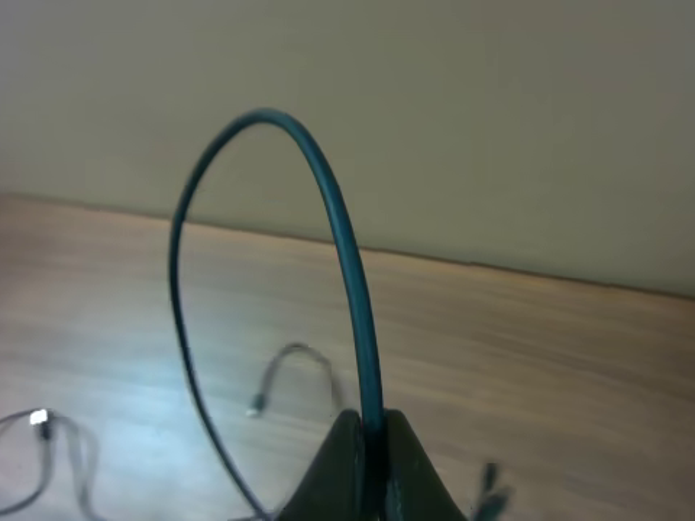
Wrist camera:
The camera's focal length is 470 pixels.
- Give me the depth of the pale wall at column 523, row 117.
[1] 576 mm
[2] 410 mm
[3] 292 mm
- 2
- Give me the depth of point column 390, row 476.
[1] 66 mm
[2] 116 mm
- 1
- Give me the depth of point column 277, row 161.
[1] 166 mm
[2] 304 mm
[3] 91 mm
[4] 557 mm
- 4
- Give me the depth of point column 118, row 167.
[1] 318 mm
[2] 659 mm
[3] 221 mm
[4] 458 mm
- 2
- Give me the depth of point column 197, row 306.
[1] 618 mm
[2] 1730 mm
[3] 2894 mm
[4] 1034 mm
- 1
- Give me the depth of point column 16, row 93.
[1] 595 mm
[2] 384 mm
- 1
- So how far is the pale wall at column 523, row 117 from point column 390, row 476?
[1] 408 mm
[2] 262 mm
[3] 168 mm
- 1
- Report the point-to-point distance between point column 204, row 449 and point column 118, row 167.
[1] 94 mm
[2] 397 mm
[3] 193 mm
[4] 818 mm
- 2
